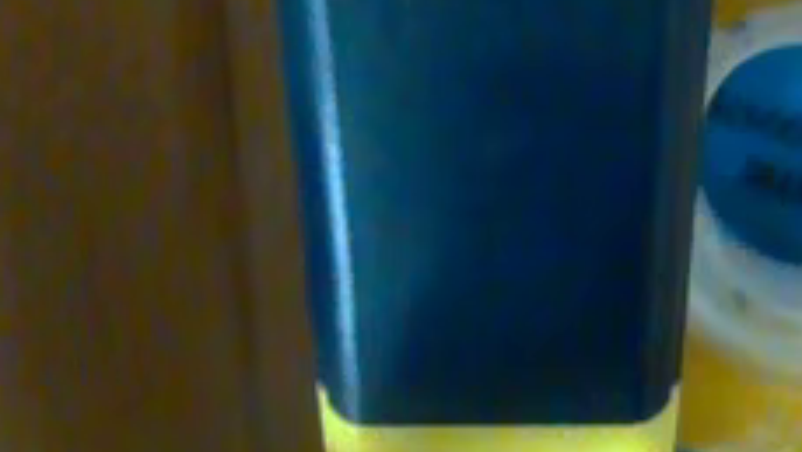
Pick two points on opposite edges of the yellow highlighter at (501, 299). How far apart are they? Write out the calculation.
Physical size ≈ 2.4 cm
Endpoints: (313, 299), (684, 299)
Apparent size = 684 - 313 = 371 px
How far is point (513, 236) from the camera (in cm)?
7.0
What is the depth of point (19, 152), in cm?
9.6
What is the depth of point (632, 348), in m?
0.07
